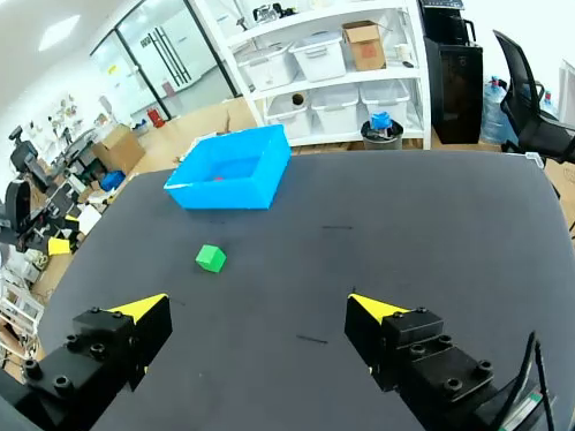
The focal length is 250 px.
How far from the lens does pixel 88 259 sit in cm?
51.6

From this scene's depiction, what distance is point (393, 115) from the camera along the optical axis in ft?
4.23

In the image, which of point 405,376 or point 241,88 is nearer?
point 405,376

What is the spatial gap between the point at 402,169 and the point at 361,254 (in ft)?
0.58

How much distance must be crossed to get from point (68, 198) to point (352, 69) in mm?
3328

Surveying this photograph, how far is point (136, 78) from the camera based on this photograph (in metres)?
3.31

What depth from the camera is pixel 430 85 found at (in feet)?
4.23

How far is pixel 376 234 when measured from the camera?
316 mm

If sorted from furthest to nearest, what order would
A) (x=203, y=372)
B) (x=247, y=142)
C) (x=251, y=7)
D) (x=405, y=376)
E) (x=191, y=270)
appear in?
1. (x=251, y=7)
2. (x=247, y=142)
3. (x=191, y=270)
4. (x=203, y=372)
5. (x=405, y=376)

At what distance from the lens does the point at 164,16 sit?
7.860ft

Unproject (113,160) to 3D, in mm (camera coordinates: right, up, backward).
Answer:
(-2478, 793, -2787)

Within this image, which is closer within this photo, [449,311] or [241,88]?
[449,311]

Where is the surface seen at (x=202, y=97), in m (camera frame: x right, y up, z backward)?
(-1.345, 1.915, -3.432)

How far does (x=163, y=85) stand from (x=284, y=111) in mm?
3159

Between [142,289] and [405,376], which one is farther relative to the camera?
[142,289]

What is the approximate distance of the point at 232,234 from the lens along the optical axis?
0.41 metres

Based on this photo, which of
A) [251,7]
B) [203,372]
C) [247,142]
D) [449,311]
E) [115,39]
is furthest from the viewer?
[115,39]

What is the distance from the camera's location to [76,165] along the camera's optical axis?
9.615 feet

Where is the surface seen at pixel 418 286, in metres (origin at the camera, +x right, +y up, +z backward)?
(0.155, -0.082, -0.248)

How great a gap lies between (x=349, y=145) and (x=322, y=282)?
146.4 cm

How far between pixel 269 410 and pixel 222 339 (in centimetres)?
11.4

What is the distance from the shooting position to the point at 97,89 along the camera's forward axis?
3.50 meters

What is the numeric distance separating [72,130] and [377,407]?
5802 millimetres
